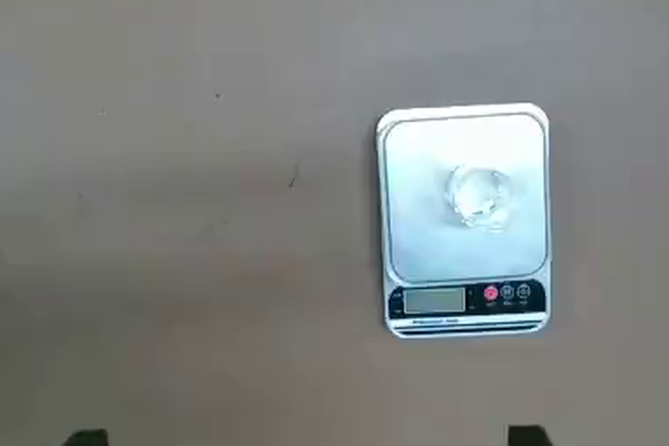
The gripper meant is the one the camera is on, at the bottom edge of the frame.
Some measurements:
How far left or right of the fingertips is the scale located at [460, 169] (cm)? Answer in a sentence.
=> The arm's lateral step to align the jaws with the scale located at [460, 169] is 9.8 cm to the right.
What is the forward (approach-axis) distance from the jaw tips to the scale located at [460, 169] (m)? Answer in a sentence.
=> Ignoring sideways offset, the scale located at [460, 169] is ahead of the fingertips along the approach axis by 0.418 m.
